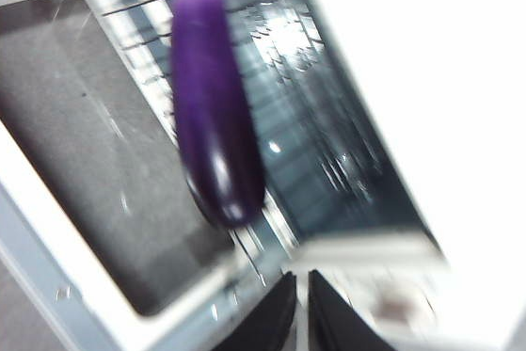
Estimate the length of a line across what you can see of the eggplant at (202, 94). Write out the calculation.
Actual size ≈ 4.3 cm
Edge pixels: (172, 101), (243, 85)
Size in pixels = √((243 − 172)² + (101 − 85)²) = 73 px
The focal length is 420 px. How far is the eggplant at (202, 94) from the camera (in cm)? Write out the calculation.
Depth = focal length × actual size ÷ size in pixels = 420 × 4.3 ÷ 73 = 24.7 cm
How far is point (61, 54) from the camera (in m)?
0.312
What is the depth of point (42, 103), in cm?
30.2
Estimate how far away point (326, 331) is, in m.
0.085
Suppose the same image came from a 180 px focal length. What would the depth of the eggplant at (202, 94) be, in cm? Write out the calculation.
Depth = focal length × actual size ÷ size in pixels = 180 × 4.3 ÷ 73 = 10.6 cm
